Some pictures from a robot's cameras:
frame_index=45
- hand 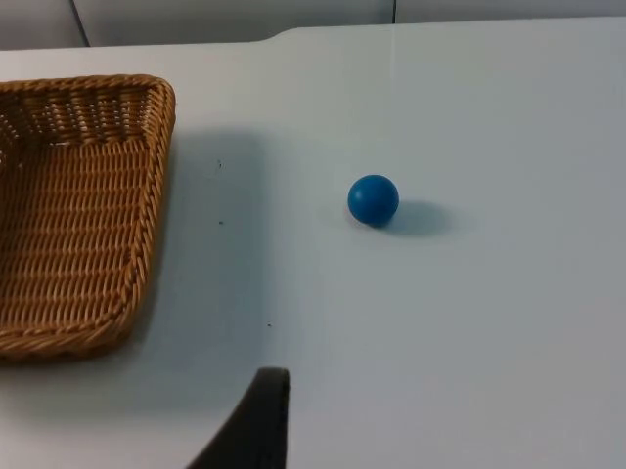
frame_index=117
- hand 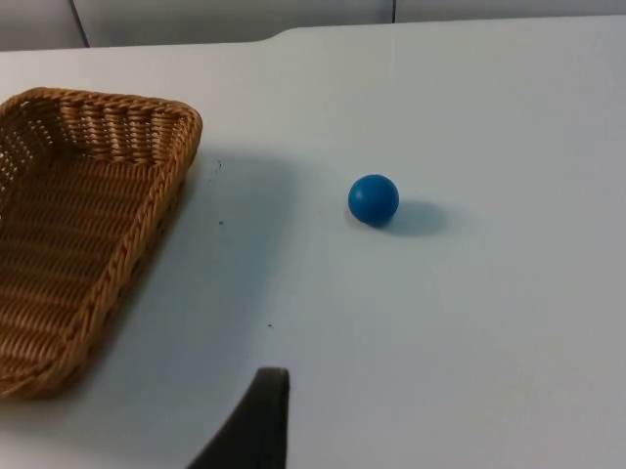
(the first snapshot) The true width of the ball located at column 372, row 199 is 4.5 cm.
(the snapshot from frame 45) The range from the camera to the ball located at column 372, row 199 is 50.7 cm.
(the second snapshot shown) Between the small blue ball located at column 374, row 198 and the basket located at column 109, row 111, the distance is 26.1 cm.
